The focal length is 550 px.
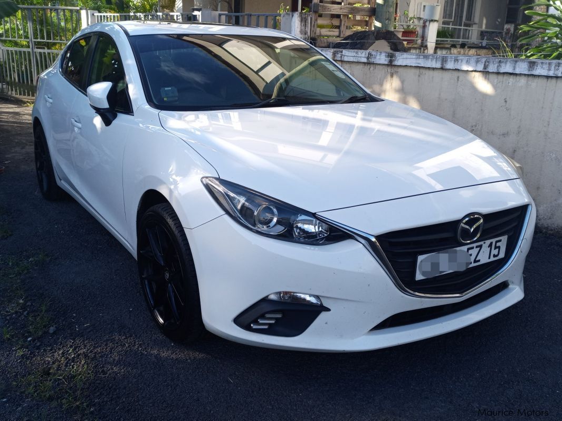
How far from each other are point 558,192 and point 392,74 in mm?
2078

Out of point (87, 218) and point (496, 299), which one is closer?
point (496, 299)

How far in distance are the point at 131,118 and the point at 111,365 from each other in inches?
55.2

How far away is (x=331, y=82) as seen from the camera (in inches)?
161

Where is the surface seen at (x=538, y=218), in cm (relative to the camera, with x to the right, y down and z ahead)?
(227, 7, 483)

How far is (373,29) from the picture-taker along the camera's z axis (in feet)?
27.3

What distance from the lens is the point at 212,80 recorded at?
350cm

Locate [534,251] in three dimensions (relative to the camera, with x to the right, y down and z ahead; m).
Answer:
(2.02, 0.33, 4.37)

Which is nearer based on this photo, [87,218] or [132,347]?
[132,347]

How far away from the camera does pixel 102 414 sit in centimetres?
244

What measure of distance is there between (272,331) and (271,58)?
2.21 m

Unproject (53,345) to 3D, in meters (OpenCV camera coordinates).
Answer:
(-1.22, 0.72, 2.93)

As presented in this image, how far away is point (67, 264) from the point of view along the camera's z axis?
3.91 m

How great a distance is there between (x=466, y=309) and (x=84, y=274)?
2495 millimetres

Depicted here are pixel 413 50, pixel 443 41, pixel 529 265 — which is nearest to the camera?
pixel 529 265

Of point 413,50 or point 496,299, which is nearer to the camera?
point 496,299

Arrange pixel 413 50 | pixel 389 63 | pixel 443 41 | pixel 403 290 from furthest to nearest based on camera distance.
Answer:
pixel 443 41, pixel 413 50, pixel 389 63, pixel 403 290

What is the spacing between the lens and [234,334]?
2.46 metres

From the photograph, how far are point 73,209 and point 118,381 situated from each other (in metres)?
2.76

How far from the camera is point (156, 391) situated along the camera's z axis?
2.60 metres

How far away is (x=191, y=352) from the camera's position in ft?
9.50

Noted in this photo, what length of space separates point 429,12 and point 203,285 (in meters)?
8.63

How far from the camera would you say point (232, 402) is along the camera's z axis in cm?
254
